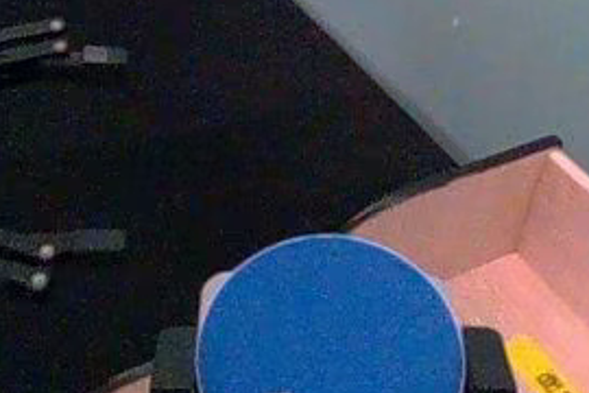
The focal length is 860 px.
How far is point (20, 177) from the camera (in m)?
0.482
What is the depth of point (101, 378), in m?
0.384
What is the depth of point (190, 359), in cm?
14.8
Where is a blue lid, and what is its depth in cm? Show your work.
Location: (330, 346)
Edges: (197, 363), (463, 363)
Size in the image = 463 − 197 = 266 px
Actual size ≈ 4.5 cm
Depth = focal length × actual size / size in the image = 860 × 4.5 / 266 = 14.5 cm
